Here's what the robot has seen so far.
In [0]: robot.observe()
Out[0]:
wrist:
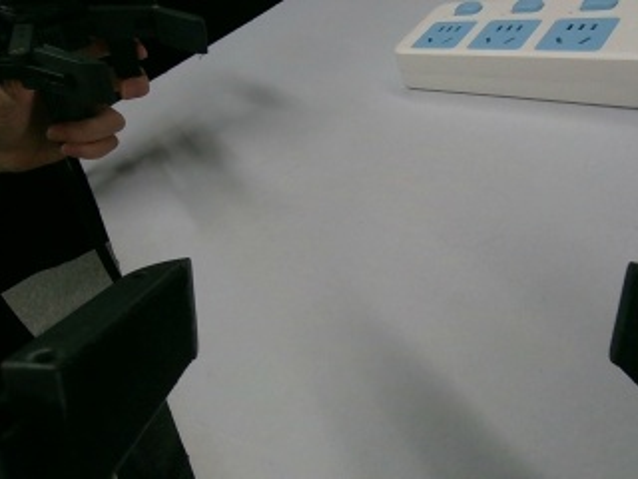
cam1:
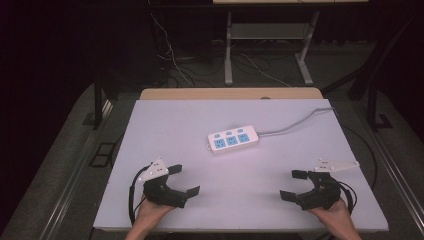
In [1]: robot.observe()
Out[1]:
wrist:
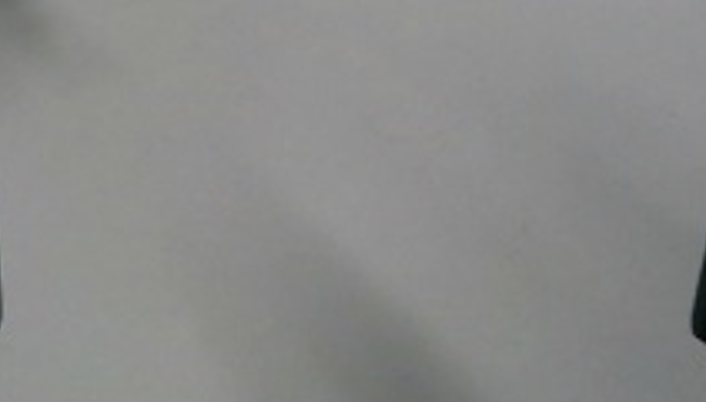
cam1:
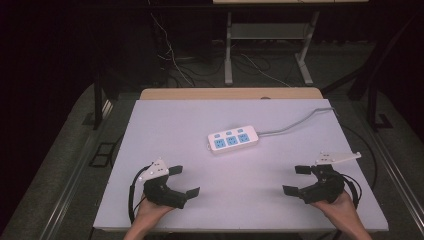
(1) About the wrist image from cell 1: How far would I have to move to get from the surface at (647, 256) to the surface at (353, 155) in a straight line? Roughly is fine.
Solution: 3 in
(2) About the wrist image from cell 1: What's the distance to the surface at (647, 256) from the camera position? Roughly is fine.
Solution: 7 in
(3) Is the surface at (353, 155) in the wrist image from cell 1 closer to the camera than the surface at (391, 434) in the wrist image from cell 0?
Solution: no
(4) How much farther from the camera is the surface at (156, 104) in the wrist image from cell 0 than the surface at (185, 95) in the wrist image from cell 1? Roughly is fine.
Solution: 9 in
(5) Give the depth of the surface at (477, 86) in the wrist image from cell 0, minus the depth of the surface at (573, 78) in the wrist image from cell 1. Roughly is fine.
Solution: 2 in
